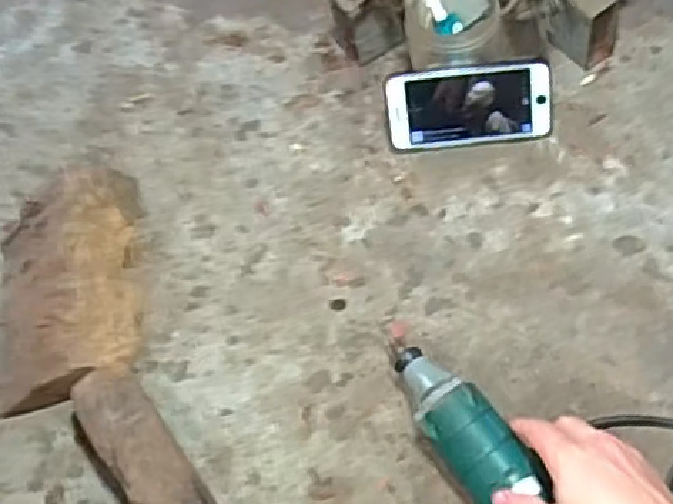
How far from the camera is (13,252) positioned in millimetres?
831

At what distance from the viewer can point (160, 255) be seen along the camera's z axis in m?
0.802

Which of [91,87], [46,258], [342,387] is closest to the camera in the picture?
[342,387]

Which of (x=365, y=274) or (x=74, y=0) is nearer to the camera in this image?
(x=365, y=274)

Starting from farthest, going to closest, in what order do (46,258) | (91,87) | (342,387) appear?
(91,87), (46,258), (342,387)

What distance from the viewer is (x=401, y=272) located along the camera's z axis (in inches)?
29.52

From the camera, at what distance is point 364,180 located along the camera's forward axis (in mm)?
818

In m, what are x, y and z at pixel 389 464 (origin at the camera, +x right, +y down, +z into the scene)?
(0.044, 0.160, 0.656)

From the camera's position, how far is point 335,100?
2.904 ft

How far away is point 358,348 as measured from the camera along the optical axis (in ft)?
2.361

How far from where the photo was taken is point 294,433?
690mm

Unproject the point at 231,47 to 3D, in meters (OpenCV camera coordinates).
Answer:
(-0.114, -0.229, 0.947)

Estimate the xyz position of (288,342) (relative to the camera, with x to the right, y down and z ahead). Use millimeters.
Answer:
(-37, 75, 734)

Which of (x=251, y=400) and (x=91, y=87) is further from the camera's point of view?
(x=91, y=87)

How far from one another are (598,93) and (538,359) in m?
0.317

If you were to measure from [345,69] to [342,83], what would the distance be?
0.83 inches

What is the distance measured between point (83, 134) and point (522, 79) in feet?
1.509

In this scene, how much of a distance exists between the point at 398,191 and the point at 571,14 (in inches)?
9.96

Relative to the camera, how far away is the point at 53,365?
2.333 ft

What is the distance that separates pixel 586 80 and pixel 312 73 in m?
0.295

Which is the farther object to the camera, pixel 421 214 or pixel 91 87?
pixel 91 87

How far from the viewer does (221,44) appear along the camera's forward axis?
37.42 inches

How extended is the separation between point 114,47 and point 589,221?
0.563m
